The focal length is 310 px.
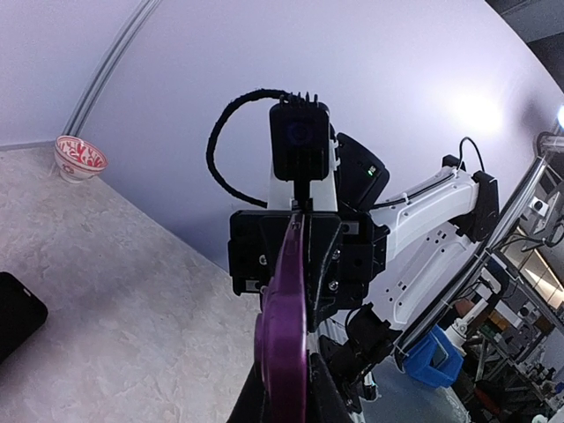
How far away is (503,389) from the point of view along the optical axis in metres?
2.14

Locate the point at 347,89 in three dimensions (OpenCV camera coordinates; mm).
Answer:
(138, -262, 623)

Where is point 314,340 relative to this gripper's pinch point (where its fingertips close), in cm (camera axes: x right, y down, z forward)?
(6.2, 21.2, 50.4)

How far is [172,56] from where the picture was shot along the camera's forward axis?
0.61 metres

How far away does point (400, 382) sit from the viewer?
2.099 feet

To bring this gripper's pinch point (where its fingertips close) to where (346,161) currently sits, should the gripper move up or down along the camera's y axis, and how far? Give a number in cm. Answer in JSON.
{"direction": "up", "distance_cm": 9.9}

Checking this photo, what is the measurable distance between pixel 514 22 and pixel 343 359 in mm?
2924

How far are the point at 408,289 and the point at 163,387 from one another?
0.41m

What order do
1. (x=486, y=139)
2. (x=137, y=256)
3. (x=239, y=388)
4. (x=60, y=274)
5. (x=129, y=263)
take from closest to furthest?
(x=60, y=274) → (x=239, y=388) → (x=129, y=263) → (x=137, y=256) → (x=486, y=139)

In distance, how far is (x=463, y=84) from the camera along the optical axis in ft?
2.00

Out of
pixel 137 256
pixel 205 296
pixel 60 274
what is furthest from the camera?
pixel 205 296

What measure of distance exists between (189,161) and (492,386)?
3.20 metres

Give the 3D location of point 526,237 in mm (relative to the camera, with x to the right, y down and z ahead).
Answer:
(661, 69, 664)

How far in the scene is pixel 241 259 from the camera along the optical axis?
0.21 metres

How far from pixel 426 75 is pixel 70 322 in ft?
2.57

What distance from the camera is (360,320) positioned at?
1.715 ft

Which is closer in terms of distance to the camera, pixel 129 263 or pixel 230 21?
pixel 129 263

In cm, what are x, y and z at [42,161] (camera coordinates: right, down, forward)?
(-46.4, -9.7, 47.2)

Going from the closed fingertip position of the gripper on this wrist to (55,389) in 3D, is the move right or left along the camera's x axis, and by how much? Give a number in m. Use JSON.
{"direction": "left", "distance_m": 0.207}

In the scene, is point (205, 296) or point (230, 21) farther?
point (230, 21)

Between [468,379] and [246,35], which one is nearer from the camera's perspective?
[246,35]

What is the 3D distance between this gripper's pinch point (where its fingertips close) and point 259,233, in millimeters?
115

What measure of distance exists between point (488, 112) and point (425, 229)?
1.623 ft

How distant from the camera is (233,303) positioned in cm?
54.3

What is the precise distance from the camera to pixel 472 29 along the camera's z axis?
0.58m

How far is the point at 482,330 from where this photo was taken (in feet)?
10.27

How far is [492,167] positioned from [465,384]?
3.17 m
